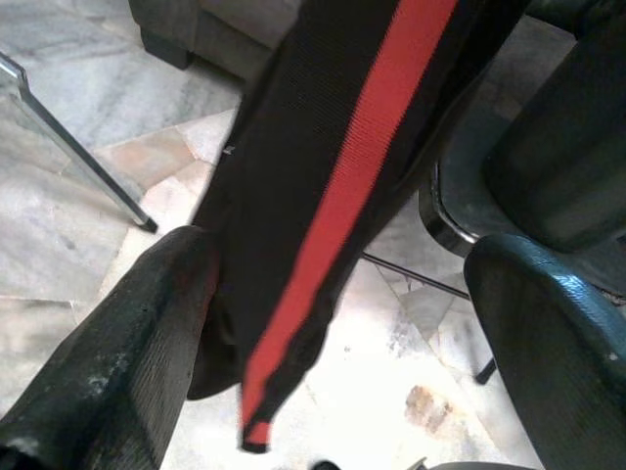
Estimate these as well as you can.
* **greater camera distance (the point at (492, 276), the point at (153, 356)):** the point at (492, 276)
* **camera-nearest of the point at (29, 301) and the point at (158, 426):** the point at (158, 426)
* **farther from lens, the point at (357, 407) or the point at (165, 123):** the point at (165, 123)
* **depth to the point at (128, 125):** 93.0 cm
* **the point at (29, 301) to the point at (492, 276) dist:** 81.5 cm
